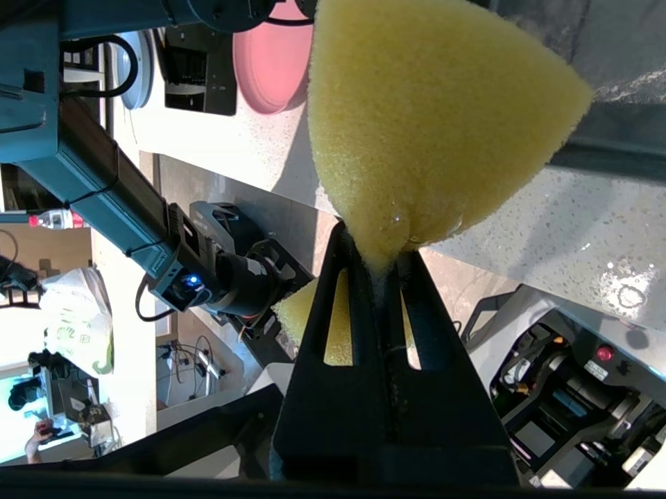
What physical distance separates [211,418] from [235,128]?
545 millimetres

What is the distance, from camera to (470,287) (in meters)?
1.339

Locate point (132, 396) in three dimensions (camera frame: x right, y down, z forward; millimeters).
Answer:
(-649, 477, 1434)

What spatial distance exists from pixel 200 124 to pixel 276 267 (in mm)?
340

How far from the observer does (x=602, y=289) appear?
333mm

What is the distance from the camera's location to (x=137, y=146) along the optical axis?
1118 millimetres

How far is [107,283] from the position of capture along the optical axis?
1.537m

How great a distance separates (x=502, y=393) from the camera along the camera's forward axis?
3.581 ft

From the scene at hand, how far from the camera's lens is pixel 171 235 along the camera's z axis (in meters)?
0.525

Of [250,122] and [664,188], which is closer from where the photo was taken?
[664,188]

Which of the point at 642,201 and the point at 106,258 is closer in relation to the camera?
the point at 642,201

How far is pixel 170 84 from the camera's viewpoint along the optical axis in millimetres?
912

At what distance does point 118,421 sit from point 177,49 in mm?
1315

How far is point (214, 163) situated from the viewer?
0.810 m

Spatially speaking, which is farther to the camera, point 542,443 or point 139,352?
point 139,352

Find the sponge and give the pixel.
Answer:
(429, 110)

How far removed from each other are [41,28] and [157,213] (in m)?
0.221

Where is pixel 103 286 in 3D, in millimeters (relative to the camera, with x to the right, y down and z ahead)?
(-817, 131, 1572)
